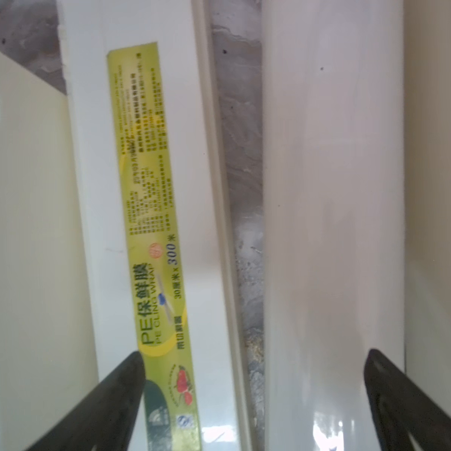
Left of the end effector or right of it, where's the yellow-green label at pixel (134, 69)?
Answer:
left
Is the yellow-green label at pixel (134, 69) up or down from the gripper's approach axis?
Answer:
up
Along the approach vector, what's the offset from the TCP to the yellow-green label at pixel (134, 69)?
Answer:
around 3.7 in
